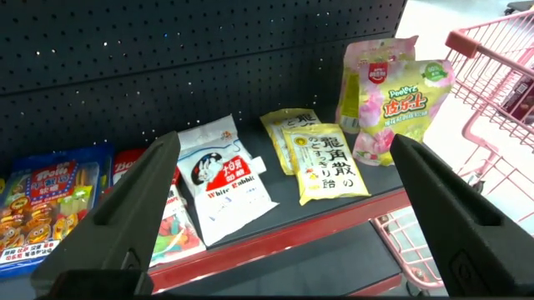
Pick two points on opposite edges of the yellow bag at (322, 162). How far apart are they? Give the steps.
Actual size ≈ 12.2 cm
Edges: (293, 169), (350, 156)
Apparent size = √((350 − 293)² + (169 − 156)²) = 58 px
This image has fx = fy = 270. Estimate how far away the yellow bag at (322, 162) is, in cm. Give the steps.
Distance from the camera = focal length × actual size / apparent size = 270 × 12.2 / 58 = 56.8 cm
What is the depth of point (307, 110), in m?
0.678
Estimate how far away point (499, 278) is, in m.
0.068
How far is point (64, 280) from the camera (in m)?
0.061
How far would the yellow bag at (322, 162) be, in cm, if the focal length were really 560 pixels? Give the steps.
Distance from the camera = focal length × actual size / apparent size = 560 × 12.2 / 58 = 117.8 cm
